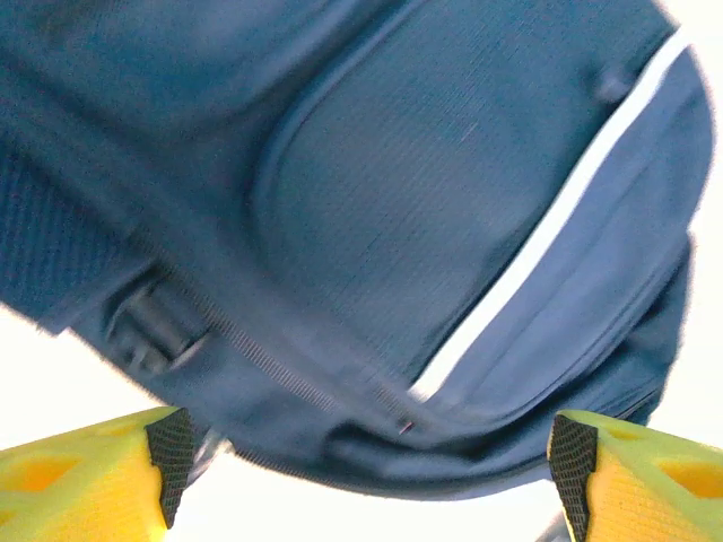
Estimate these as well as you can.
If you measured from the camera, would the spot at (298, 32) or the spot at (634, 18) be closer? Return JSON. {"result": "spot at (298, 32)"}
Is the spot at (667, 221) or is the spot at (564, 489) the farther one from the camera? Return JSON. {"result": "spot at (667, 221)"}
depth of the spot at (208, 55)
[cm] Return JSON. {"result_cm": 14.0}
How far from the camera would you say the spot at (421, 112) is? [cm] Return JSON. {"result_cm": 17.2}
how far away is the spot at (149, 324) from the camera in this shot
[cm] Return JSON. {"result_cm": 14.8}
